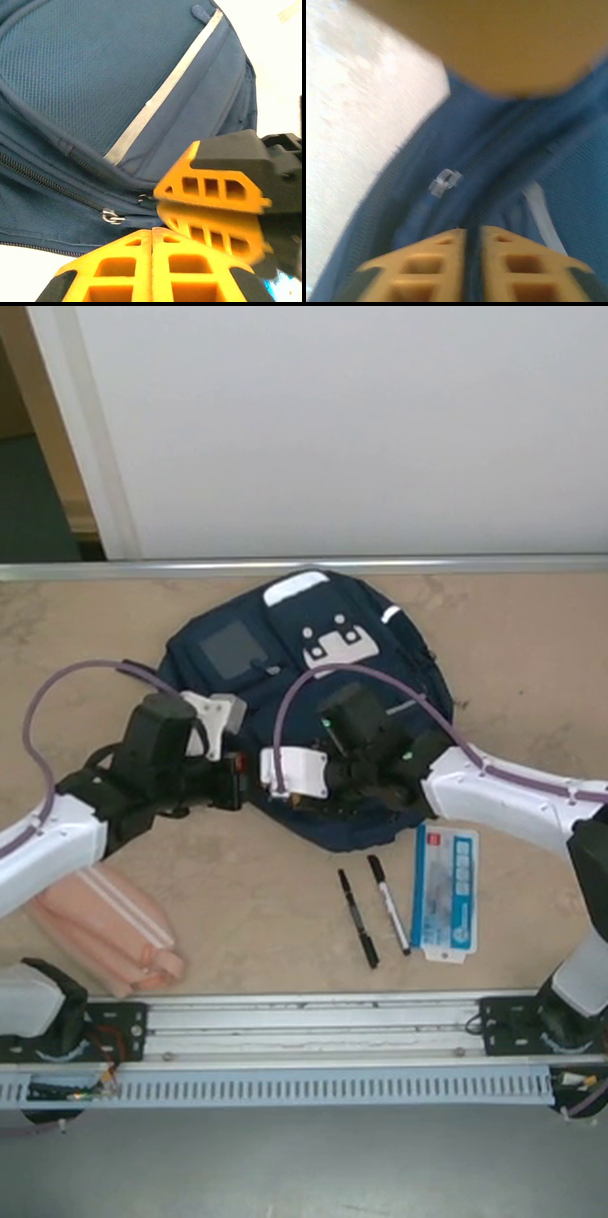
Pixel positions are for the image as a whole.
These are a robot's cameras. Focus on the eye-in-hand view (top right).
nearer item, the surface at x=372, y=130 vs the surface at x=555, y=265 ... the surface at x=555, y=265
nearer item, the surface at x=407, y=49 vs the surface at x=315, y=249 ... the surface at x=315, y=249
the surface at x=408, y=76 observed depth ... 18.5cm
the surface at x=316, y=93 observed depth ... 16.5cm
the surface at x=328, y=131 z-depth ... 16.4cm
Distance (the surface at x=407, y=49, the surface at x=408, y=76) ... 2.1cm
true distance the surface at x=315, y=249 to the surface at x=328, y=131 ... 7.2cm
